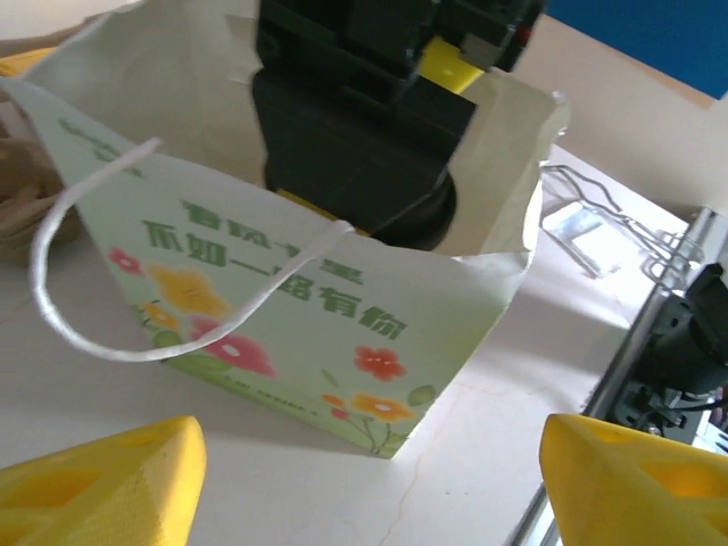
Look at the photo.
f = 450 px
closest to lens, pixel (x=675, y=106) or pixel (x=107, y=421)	pixel (x=107, y=421)
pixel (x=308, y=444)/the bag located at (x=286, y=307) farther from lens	pixel (x=308, y=444)
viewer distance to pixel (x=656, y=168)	0.644m
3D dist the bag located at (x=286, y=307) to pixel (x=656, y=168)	0.652m
